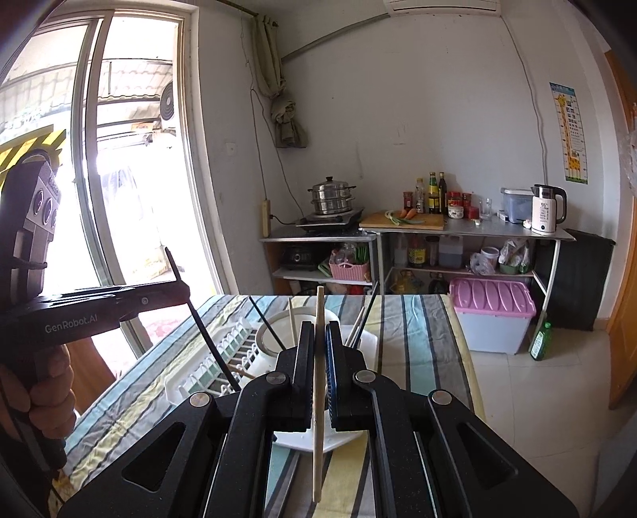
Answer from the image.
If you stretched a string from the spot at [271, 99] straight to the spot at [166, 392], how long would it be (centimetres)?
around 184.2 cm
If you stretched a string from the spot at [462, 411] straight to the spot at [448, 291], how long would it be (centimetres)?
around 158.6 cm
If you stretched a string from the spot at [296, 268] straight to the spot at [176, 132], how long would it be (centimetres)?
around 118.8 cm
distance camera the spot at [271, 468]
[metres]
around 0.247 m
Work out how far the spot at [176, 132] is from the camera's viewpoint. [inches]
around 44.0 in
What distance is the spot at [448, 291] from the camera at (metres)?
around 1.418 m
